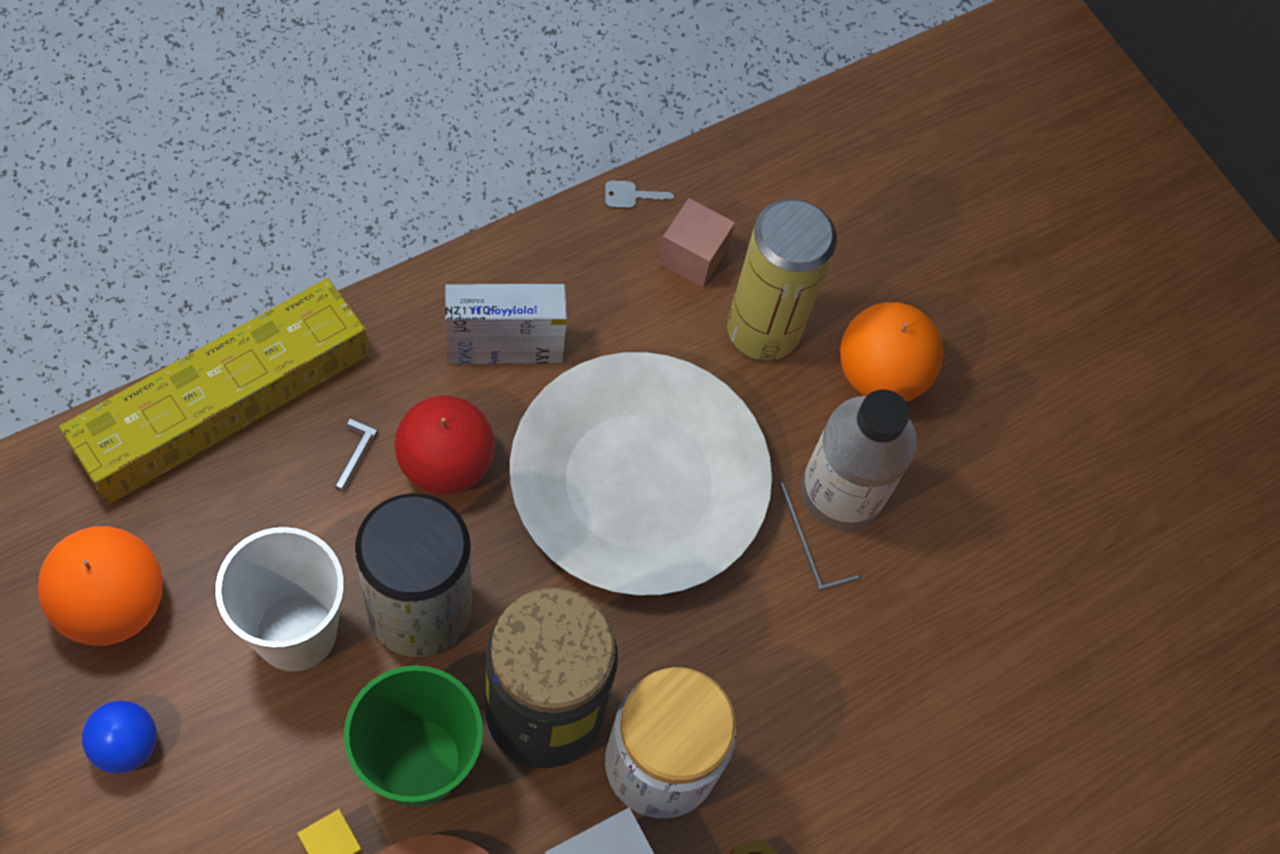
Checking: how far is the bottle near 859,460 from my camera right now?
Options: 12.9 inches | 39.7 inches | 22.6 inches
39.7 inches

At what distance from the camera does the cup near 413,734 appear?
Options: 39.7 inches | 23.6 inches | 14.0 inches | 8.3 inches
39.7 inches

Estimate the distance from the camera to the plate near 640,473.
Options: 80.4 inches | 150.1 inches | 280.3 inches | 43.0 inches
43.0 inches

From where this photo was taken, how far away is the hex key near 357,453?
Options: 20.5 inches | 4.8 inches | 42.5 inches | 9.9 inches
42.5 inches

Work out how far pixel 842,516 is from the camera's viewpoint.
Options: 116.3 inches | 42.2 inches | 70.1 inches
42.2 inches

